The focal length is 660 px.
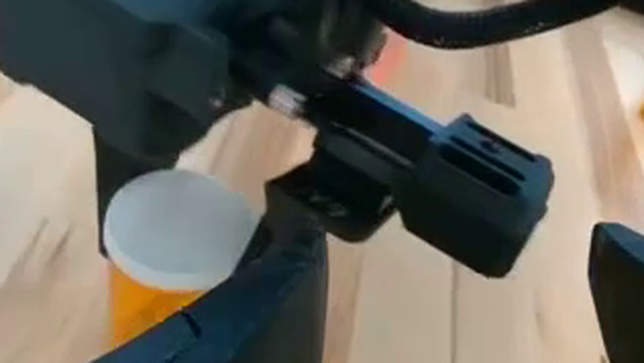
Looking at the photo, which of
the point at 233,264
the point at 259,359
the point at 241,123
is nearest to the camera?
the point at 259,359

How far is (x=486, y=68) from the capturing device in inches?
17.54

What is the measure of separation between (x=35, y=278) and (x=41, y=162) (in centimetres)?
5.9

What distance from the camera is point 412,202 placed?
0.161 metres

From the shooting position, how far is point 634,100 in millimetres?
472

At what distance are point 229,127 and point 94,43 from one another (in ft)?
0.727

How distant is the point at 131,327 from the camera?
0.732ft

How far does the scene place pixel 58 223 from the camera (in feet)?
0.918

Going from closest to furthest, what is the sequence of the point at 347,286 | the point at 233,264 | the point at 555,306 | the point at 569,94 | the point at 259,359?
the point at 259,359, the point at 233,264, the point at 347,286, the point at 555,306, the point at 569,94

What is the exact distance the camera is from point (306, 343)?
0.092m

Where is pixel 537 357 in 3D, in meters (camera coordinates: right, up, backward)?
(0.097, -0.079, -0.293)

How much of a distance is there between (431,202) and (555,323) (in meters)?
0.184

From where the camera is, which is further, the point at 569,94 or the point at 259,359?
the point at 569,94

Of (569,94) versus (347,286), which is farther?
(569,94)

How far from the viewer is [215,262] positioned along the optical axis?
0.202 meters

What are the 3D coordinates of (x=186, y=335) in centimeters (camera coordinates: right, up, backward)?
(-1.4, -1.6, -7.1)

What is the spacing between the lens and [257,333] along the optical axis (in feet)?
0.238

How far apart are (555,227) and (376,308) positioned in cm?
12.7

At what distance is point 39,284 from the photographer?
10.25 inches

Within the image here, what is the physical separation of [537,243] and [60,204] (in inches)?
9.01

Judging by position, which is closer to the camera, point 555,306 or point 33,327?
point 33,327

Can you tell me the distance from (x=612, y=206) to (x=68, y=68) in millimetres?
338

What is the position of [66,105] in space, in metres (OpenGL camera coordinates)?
(-0.049, 0.015, -0.133)
